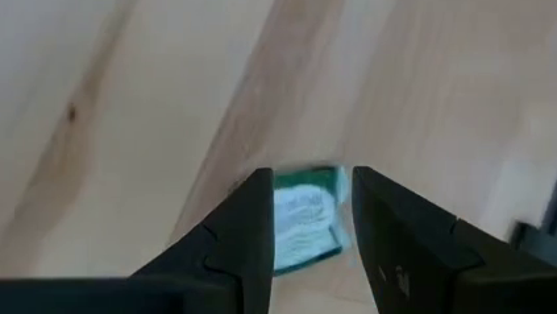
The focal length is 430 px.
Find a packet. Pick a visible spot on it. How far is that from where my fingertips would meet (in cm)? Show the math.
Where the fingertips would meet: at (310, 180), depth ~ 11.0 cm
Packet: at (306, 223), depth ~ 16.3 cm
Ahead = object depth - fingertip depth = 16.3 - 11.0 = 5.3 cm
Right of the fingertips ~ 0.3 cm
Down from the fingertips ~ 2.6 cm
Straight-line distance = sqrt(ahead**2 + right**2 + down**2) = sqrt(5.3**2 + 0.3**2 + 2.6**2) = 5.9 cm
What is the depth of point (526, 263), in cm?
6.0
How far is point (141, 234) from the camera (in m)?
0.141
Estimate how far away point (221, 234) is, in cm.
7.0
